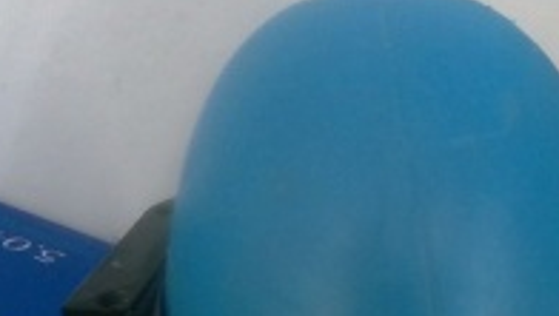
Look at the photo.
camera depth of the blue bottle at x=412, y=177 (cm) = 7
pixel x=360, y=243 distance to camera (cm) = 7
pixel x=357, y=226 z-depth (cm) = 7
